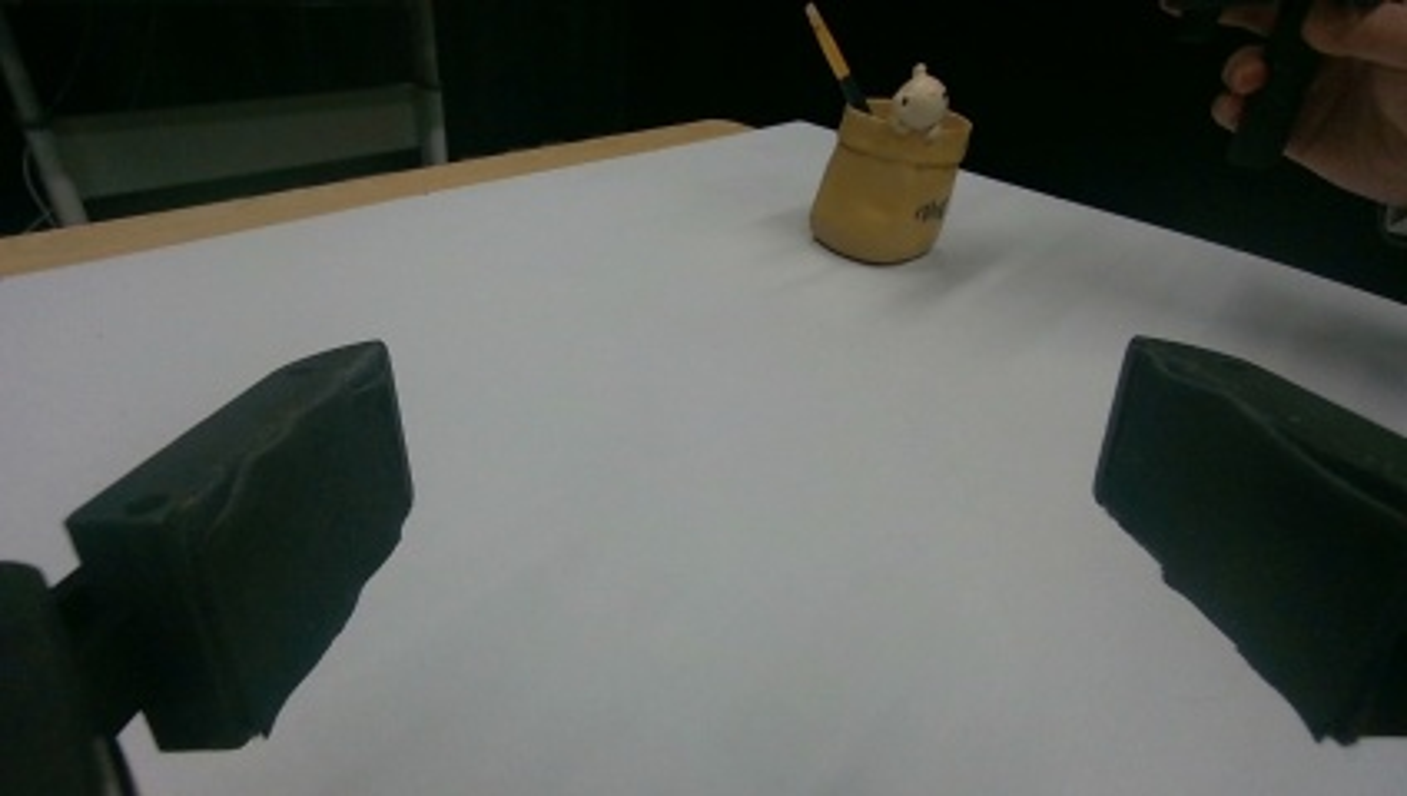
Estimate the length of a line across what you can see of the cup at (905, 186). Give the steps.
Physical size ≈ 7.3 cm
Endpoints: (830, 161), (949, 201)
Apparent size = √((949 − 830)² + (201 − 161)²) = 126 px
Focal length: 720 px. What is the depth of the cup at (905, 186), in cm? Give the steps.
Distance from the camera = focal length × physical size ÷ apparent size = 720 × 7.3 ÷ 126 = 41.7 cm
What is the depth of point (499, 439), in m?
0.256
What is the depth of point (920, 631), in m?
0.207
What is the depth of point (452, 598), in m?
0.197
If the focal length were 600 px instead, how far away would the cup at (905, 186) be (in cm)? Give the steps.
Distance from the camera = focal length × physical size ÷ apparent size = 600 × 7.3 ÷ 126 = 34.8 cm
